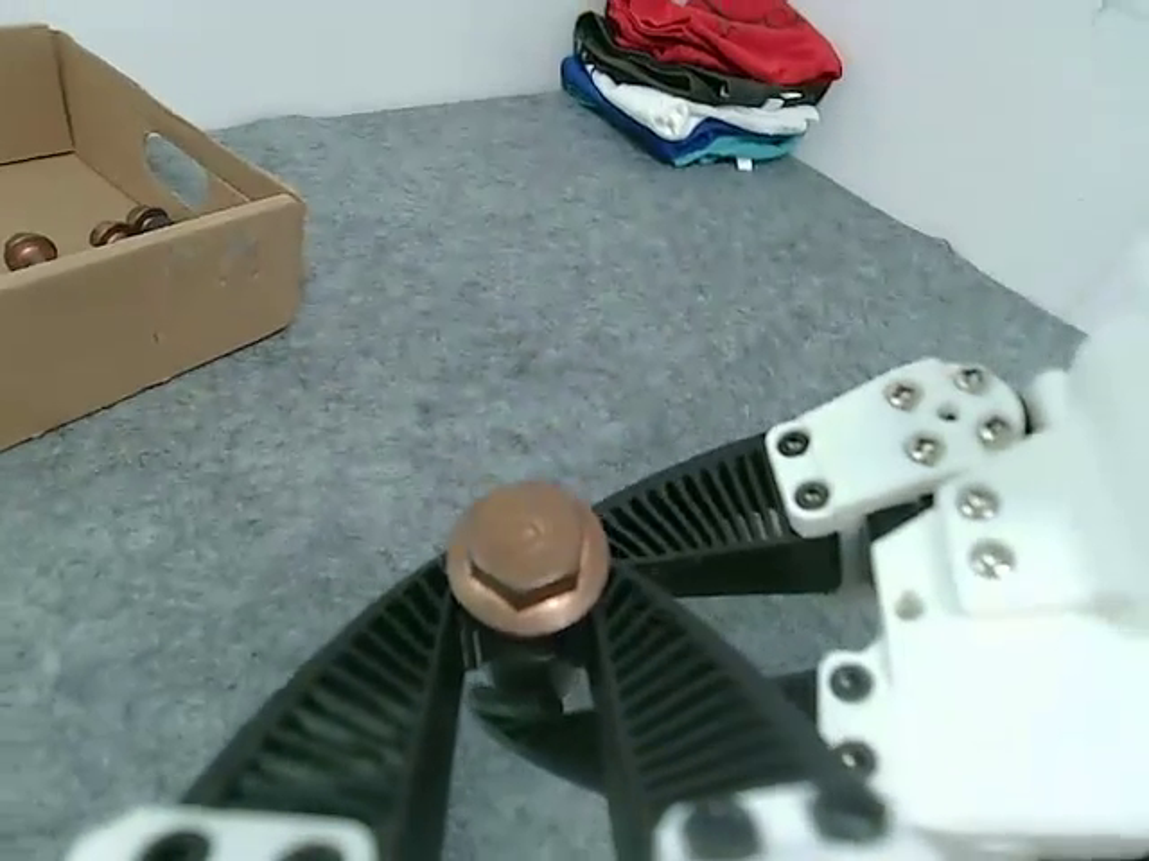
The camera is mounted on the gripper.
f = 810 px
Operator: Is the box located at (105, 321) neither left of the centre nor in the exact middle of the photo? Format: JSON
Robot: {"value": "no"}
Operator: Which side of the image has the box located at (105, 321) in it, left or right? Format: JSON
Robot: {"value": "left"}
